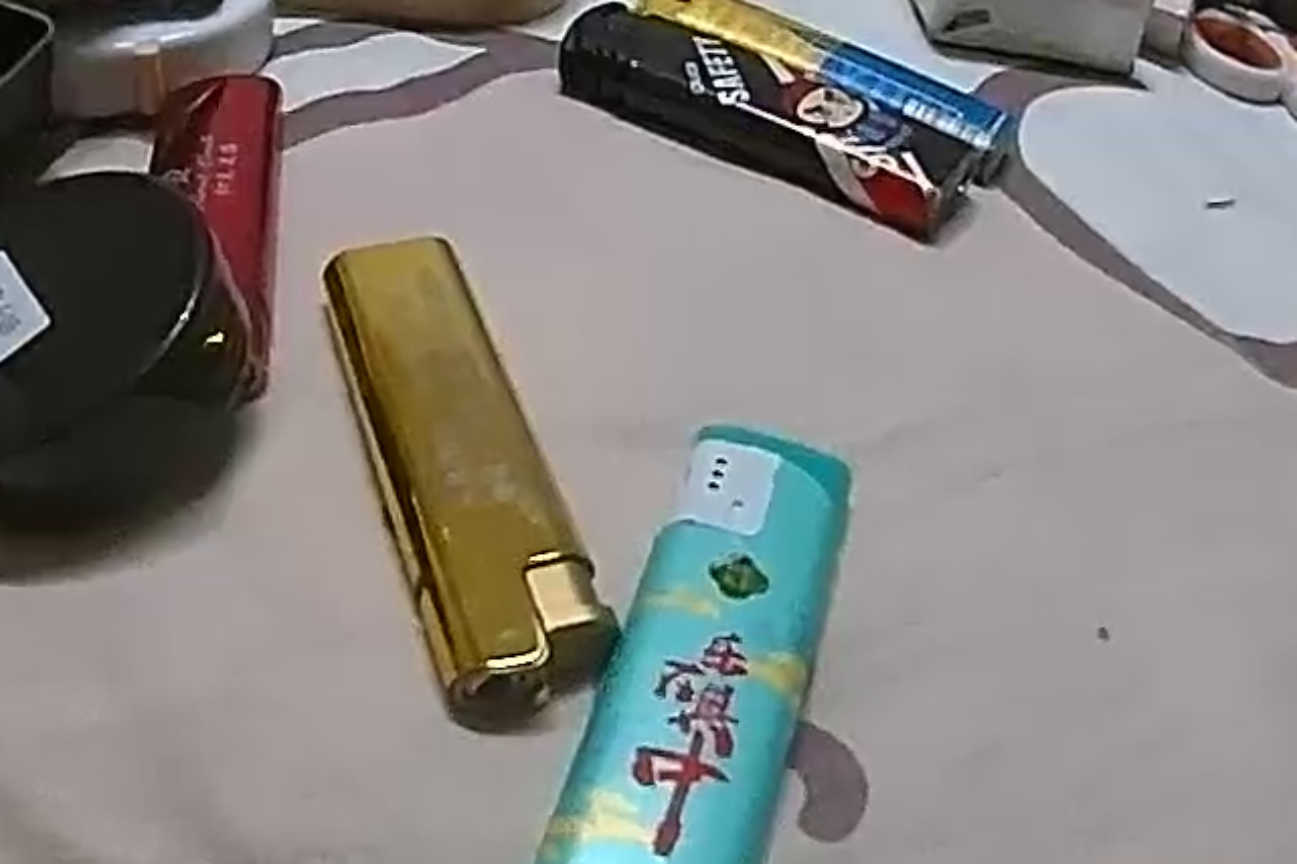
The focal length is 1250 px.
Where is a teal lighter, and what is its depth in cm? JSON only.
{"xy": [672, 745], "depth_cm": 12.8}
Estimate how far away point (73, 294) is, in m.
0.144
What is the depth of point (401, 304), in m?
0.170
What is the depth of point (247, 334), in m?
0.161
